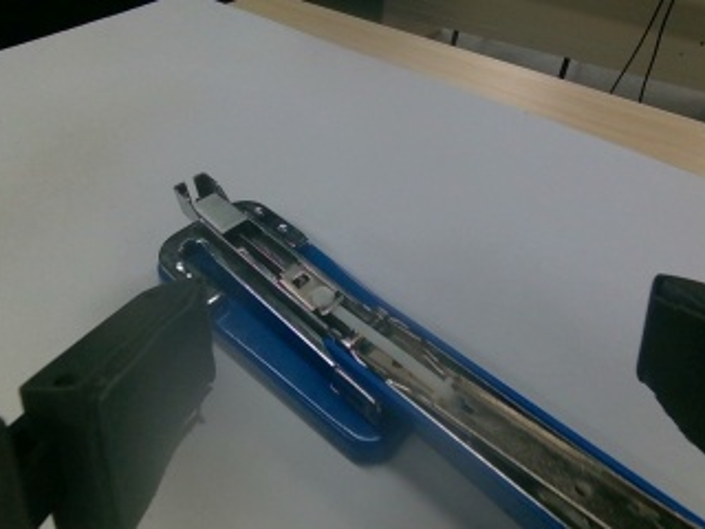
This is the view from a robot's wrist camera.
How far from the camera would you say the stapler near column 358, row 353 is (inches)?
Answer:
5.8
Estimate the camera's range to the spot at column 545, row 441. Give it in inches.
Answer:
4.7
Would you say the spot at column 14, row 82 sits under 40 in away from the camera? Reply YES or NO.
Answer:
YES.
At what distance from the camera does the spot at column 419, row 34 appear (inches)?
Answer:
59.3
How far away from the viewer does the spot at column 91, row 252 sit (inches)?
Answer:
9.3
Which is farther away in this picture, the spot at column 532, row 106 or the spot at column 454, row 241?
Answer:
spot at column 532, row 106
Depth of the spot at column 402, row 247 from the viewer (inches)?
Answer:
8.8
